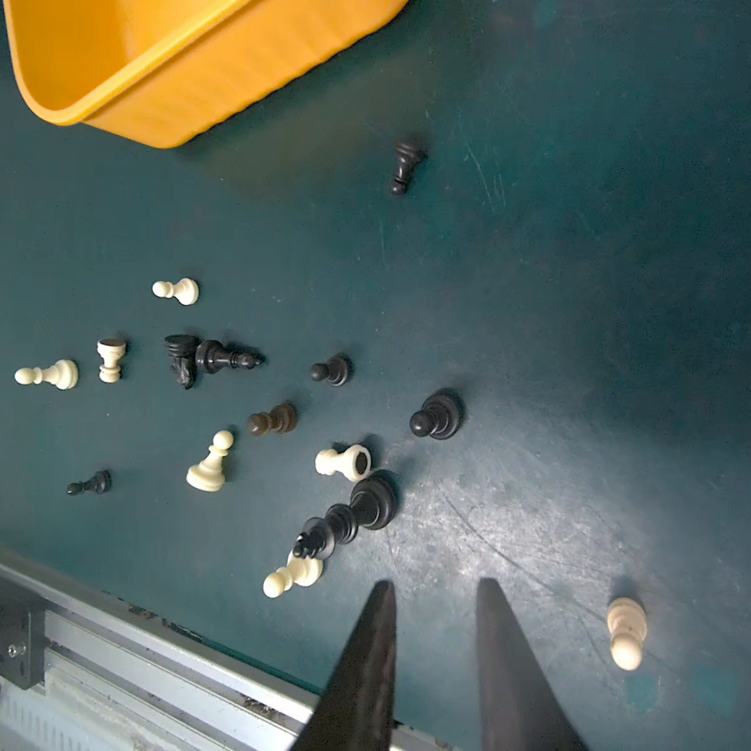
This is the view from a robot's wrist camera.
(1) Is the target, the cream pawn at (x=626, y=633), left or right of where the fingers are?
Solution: right
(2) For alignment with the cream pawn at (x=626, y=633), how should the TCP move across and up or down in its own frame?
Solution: right by 7.9 cm and down by 7.3 cm
